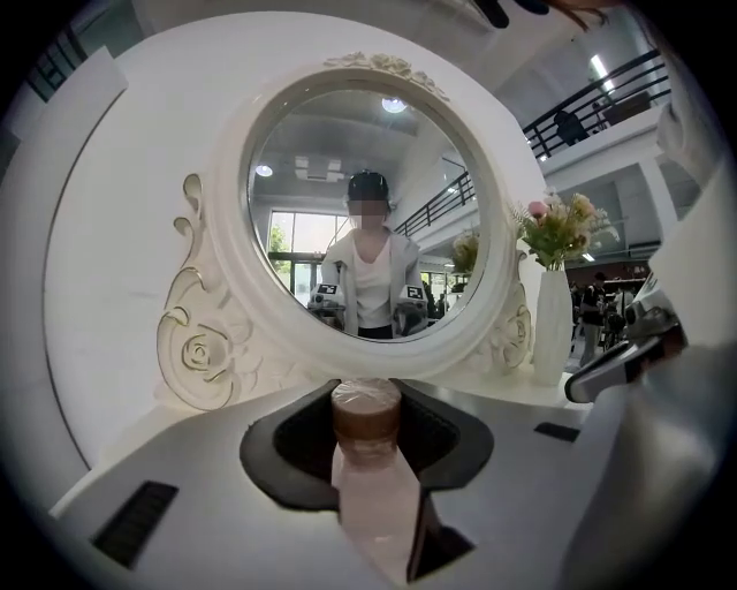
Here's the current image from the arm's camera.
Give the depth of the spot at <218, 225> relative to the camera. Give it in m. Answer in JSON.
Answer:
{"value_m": 0.154}
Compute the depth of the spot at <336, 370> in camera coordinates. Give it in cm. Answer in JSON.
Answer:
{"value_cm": 19.2}
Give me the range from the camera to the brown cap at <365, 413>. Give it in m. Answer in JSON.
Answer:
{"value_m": 0.074}
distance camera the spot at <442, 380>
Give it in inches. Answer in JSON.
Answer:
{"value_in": 9.5}
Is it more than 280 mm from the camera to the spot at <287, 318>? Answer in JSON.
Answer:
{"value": false}
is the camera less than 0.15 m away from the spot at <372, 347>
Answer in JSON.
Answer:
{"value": false}
